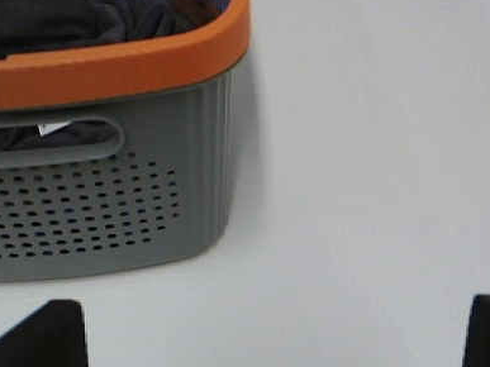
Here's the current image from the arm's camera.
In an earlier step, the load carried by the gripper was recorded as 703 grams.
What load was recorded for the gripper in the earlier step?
The recorded load was 703 grams.
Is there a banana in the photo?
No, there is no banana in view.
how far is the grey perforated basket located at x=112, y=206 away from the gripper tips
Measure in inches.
10.8 inches
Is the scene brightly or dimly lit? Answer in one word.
Brightly
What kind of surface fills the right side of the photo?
A plain white surface
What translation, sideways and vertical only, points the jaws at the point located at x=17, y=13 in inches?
left 6.5 inches, then up 1.1 inches
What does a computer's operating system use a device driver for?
It uses a device driver to communicate with and control a piece of hardware.
